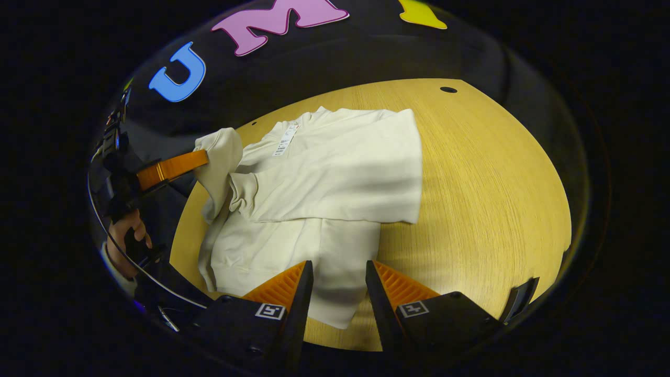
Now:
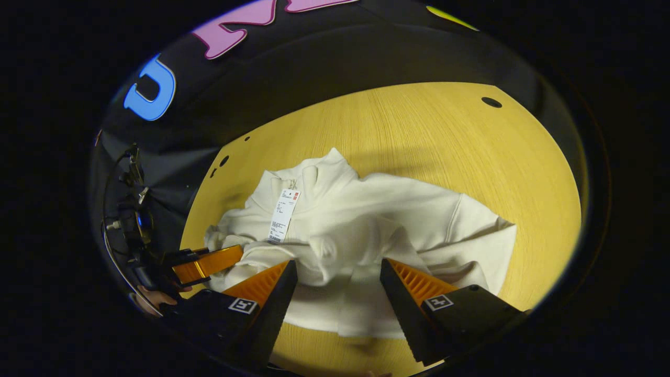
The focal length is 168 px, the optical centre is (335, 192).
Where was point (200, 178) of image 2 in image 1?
hidden
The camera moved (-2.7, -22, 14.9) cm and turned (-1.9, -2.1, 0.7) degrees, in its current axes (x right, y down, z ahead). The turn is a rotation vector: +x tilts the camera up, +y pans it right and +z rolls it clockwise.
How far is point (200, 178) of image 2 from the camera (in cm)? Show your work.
In image 1: hidden, so can't triangulate
Depth ≈ 56.0 cm
